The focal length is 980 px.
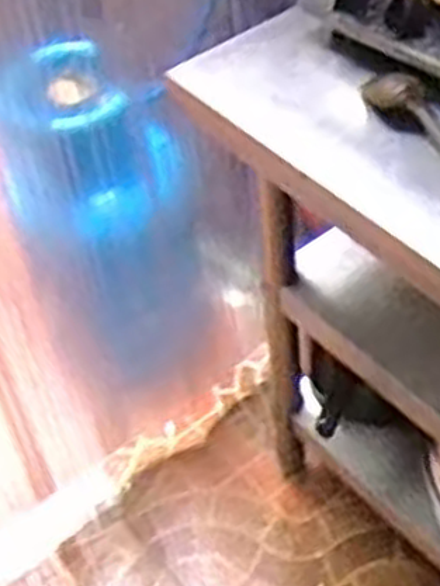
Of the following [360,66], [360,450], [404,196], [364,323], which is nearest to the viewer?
[404,196]

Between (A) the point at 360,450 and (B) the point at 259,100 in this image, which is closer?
(B) the point at 259,100

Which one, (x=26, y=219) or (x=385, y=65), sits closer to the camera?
(x=385, y=65)

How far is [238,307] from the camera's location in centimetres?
183.0

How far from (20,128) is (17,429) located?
0.45 metres

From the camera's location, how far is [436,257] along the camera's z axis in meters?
0.88

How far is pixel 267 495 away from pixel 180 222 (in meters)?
0.45

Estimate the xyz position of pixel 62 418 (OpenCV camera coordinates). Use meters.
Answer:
(-0.239, 0.189, 1.533)

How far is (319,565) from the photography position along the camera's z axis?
148.9cm

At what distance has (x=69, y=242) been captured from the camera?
142.5cm

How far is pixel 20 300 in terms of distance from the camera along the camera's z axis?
1433mm

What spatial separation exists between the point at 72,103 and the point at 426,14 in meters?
0.59

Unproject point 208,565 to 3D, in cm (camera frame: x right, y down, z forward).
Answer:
(-1.5, 40.8, 150.8)

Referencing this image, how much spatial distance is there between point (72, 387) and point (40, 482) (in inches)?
5.87

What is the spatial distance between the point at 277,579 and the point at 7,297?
1.885 feet

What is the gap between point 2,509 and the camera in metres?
1.48

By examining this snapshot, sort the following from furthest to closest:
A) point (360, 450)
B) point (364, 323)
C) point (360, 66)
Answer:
1. point (360, 450)
2. point (364, 323)
3. point (360, 66)

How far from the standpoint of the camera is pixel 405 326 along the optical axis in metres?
1.23

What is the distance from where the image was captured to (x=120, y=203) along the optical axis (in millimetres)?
1431

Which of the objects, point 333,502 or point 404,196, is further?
point 333,502

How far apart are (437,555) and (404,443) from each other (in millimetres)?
161

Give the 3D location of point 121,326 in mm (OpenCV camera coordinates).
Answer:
(-150, 50, 1525)

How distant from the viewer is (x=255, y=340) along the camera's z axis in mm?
1699
